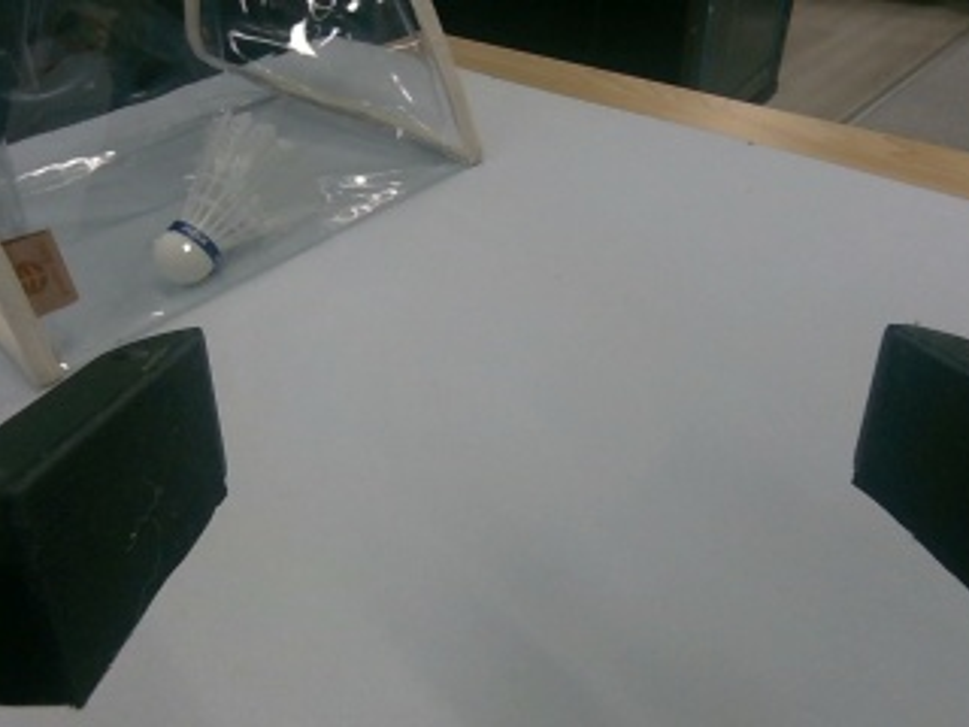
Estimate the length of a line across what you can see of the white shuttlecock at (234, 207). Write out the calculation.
True span ≈ 7.9 cm
Edges: (199, 280), (273, 128)
Span in pixels = sqrt((273 - 199)^2 + (280 - 128)^2) = 169 px
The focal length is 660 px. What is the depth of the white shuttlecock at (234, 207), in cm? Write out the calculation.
Depth = focal length * true span / span in pixels = 660 * 7.9 / 169 = 30.9 cm
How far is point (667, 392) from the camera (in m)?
0.24
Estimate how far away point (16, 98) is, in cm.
38.2
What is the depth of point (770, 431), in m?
0.22
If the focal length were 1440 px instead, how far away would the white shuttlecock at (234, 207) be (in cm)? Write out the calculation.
Depth = focal length * true span / span in pixels = 1440 * 7.9 / 169 = 67.3 cm
